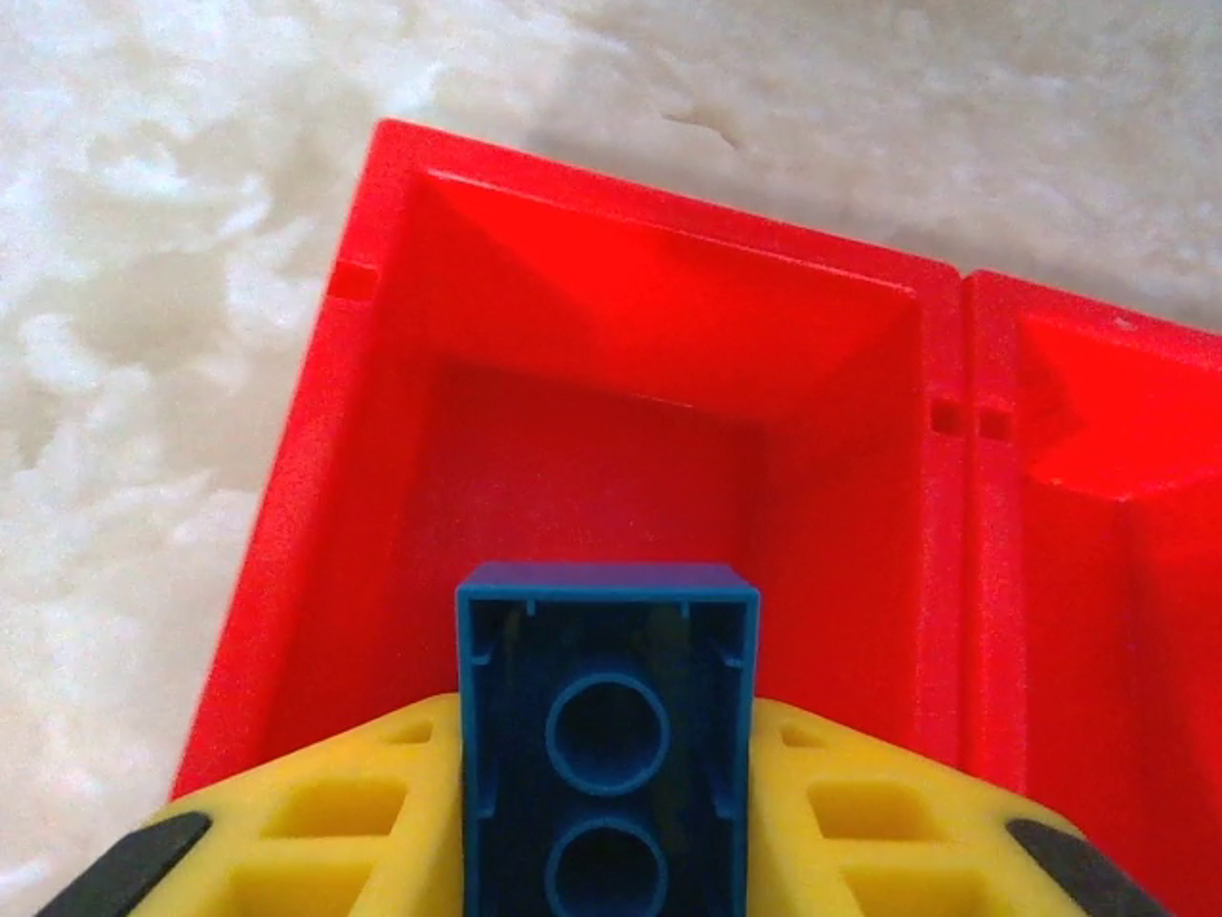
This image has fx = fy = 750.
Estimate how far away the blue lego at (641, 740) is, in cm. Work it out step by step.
True size ≈ 2.9 cm
Edges: (464, 740), (747, 740)
Apparent size = 747 − 464 = 283 px
Distance = focal length × true size / apparent size = 750 × 2.9 / 283 = 7.7 cm
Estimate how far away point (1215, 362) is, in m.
0.160
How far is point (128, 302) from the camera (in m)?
0.198
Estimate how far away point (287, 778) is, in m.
0.070
